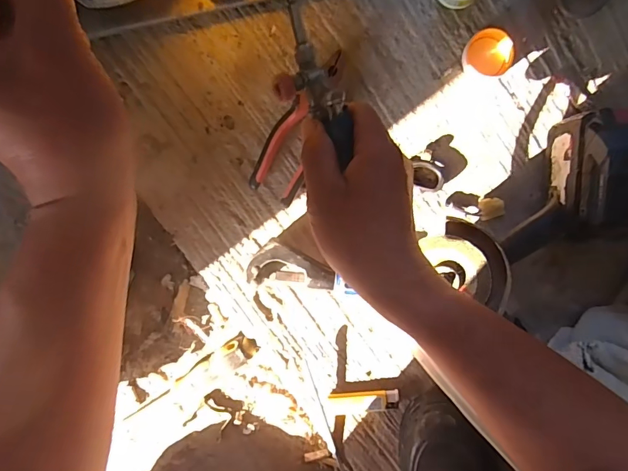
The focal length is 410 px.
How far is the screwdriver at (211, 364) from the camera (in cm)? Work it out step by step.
Edge pixels: (127, 420), (250, 338)
Real size across the view ≈ 17.3 cm
Size in the image = √((250 − 127)² + (420 − 338)²) = 148 px
Depth = focal length × real size ÷ size in the image = 410 × 17.3 ÷ 148 = 47.9 cm
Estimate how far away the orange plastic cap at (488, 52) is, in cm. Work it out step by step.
Edge pixels: (462, 52), (515, 52)
Real size across the view ≈ 5.4 cm
Size in the image = 515 − 462 = 53 px
Depth = focal length × real size ÷ size in the image = 410 × 5.4 ÷ 53 = 41.8 cm
